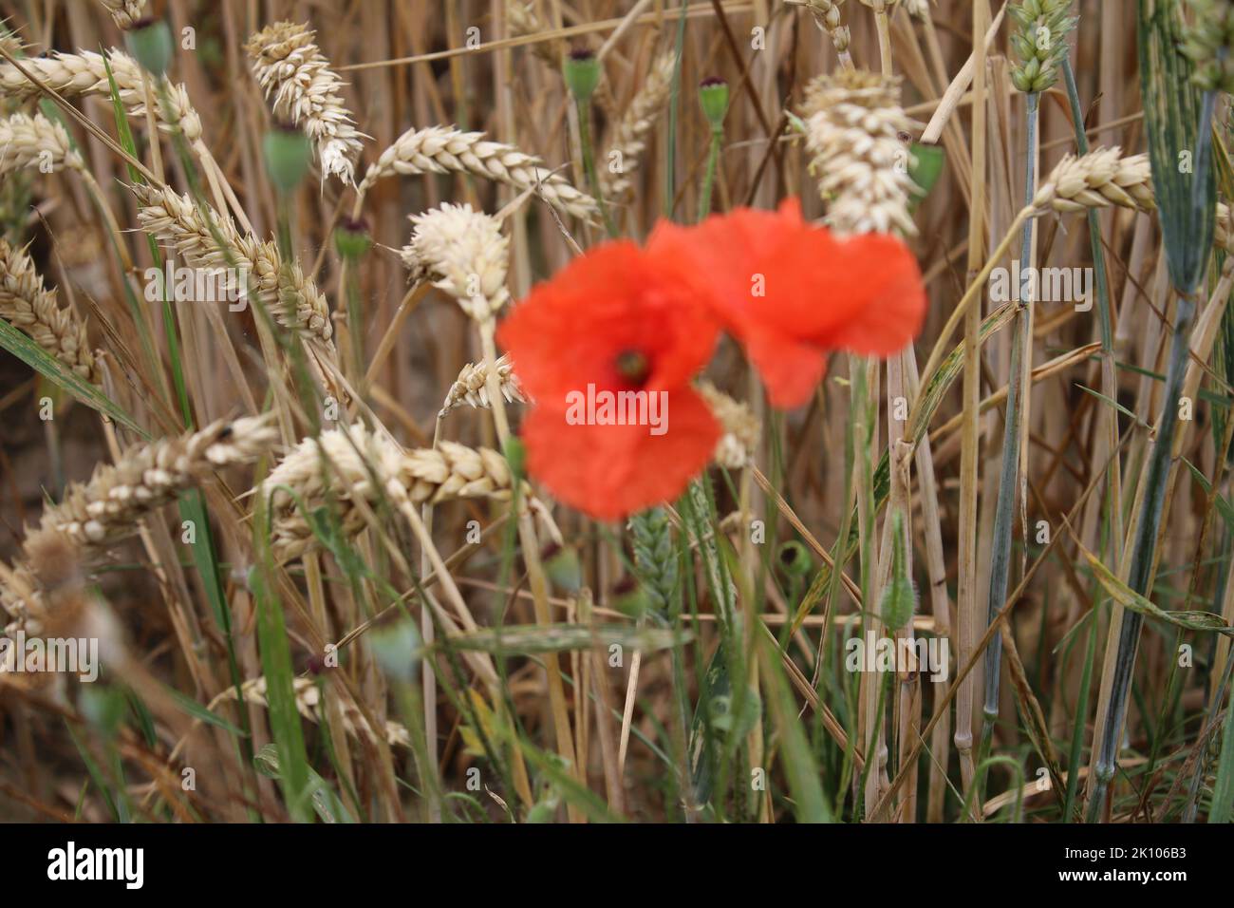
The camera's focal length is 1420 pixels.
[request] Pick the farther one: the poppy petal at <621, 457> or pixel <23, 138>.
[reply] Pixel <23, 138>, it's more distant.
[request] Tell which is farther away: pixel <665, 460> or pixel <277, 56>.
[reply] I think pixel <277, 56>.
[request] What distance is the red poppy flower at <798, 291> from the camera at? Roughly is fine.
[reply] I'd say 34 centimeters.
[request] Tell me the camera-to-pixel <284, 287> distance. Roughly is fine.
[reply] Roughly 46 centimeters.
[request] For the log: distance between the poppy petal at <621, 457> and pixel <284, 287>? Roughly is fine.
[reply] About 16 centimeters.
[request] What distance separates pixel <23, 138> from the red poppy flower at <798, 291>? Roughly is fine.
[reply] It's about 31 centimeters.
